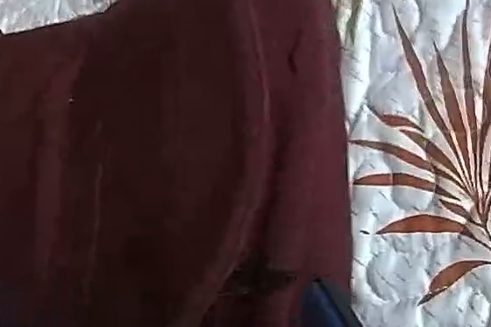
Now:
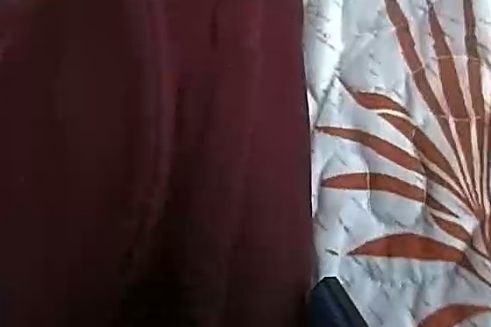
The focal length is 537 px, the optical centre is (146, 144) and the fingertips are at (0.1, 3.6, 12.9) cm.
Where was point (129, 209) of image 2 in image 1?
[236, 206]
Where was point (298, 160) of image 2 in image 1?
[341, 166]
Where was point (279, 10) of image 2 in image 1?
[329, 53]
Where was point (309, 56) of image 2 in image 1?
[345, 87]
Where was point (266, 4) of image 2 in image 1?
[322, 44]
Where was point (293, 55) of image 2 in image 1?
[336, 87]
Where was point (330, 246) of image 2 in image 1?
[362, 228]
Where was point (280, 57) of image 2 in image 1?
[331, 89]
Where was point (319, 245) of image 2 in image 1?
[355, 227]
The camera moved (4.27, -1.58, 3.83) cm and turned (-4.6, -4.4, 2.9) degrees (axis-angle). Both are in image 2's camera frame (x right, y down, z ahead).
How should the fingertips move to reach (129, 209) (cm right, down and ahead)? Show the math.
Same point in image 1: (236, 206)
Lens distortion: small
Without the rotation = (236, 206) rotated by (4.6, 4.4, -2.9) degrees = (280, 158)
Shift in x = 280 - 129 = 151 px
Pixels from centre = 280 - 146 = 134 px
Depth = (focal length * move right - pixels from centre * move ahead) / shift = (537 * 4.27 - 134 * 3.83) / 151 = (2292.99 - 513.22) / 151 = 1779.77 / 151 = 11.8 cm
Right of the camera = (x - centre x) * depth / focal length = (129 - 146) * 11.8 / 537 = -0.4 cm
Down from the camera = (y - centre y) * depth / focal length = (209 - 144) * 11.8 / 537 = 1.4 cm
From the fingertips = (right, down, depth) - fingertips = (-0.4, 1.4, 11.8) - (0.1, 3.6, 12.9) = (-0.5, -2.2, -1.1) cm
Would the fingertips close on that exact spot? no
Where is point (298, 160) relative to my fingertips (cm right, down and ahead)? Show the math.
Same point in image 1: (341, 166)
Lens distortion: too large to triangulate
Estimated depth ≈ 13.5 cm
Right of the camera = (x - centre x) * depth / focal length = (298 - 146) * 13.5 / 537 = 3.8 cm
Down from the camera = (y - centre y) * depth / focal length = (160 - 144) * 13.5 / 537 = 0.4 cm
From the fingertips = (right, down, depth) - fingertips = (3.8, 0.4, 13.5) - (0.1, 3.6, 12.9) = (3.7, -3.2, 0.6) cm
Would the fingertips close on that exact spot? no
